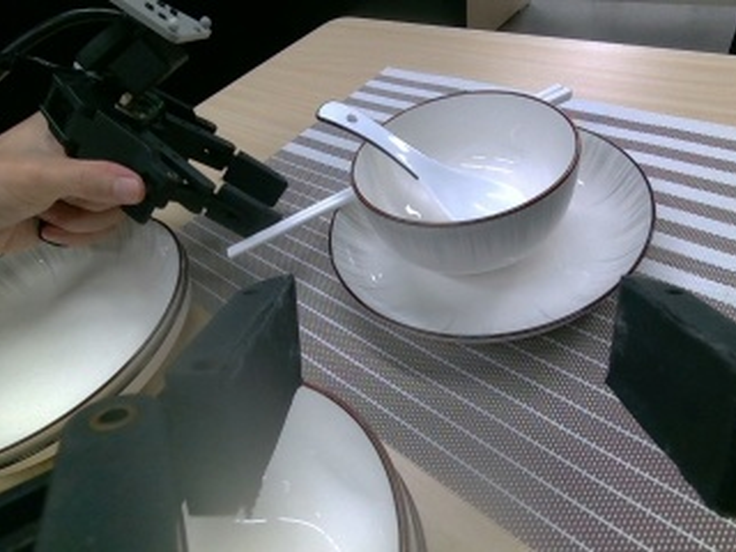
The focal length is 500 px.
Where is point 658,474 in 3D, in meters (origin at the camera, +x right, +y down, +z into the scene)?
(0.118, 0.080, 0.191)

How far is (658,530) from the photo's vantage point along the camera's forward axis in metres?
0.179

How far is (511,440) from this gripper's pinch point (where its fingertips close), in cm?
13.3

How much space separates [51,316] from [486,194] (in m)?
0.298

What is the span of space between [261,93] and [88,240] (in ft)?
0.907

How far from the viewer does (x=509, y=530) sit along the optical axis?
7.66 inches

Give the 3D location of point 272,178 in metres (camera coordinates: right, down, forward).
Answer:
(-0.067, -0.069, 0.360)

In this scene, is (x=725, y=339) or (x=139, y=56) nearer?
(x=725, y=339)

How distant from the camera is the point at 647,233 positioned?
235 mm

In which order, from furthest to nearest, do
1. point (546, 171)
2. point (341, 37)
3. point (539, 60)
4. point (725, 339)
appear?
point (341, 37) → point (539, 60) → point (546, 171) → point (725, 339)

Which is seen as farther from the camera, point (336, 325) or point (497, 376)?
point (336, 325)

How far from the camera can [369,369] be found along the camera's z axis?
0.870 ft

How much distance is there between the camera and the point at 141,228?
0.352 m

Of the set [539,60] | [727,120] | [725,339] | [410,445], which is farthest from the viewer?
[539,60]

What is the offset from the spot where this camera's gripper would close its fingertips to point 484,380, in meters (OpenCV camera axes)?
(0.039, 0.043, 0.131)

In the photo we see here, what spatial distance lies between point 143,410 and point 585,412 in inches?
7.93

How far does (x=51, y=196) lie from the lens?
0.284 meters

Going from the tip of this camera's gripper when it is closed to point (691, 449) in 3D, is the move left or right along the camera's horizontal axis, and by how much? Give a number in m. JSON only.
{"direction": "right", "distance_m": 0.032}

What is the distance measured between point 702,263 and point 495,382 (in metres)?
0.131

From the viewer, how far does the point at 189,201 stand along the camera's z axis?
0.286 meters

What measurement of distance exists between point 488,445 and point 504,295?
0.080m

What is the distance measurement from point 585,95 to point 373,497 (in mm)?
357

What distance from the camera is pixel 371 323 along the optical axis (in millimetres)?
286

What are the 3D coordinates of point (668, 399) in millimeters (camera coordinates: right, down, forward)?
(50, 20, 78)

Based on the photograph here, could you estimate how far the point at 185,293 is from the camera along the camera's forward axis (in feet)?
0.969

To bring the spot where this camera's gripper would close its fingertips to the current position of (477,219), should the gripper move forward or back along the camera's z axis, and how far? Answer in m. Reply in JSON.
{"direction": "forward", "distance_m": 0.099}

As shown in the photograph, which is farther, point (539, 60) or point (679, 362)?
point (539, 60)
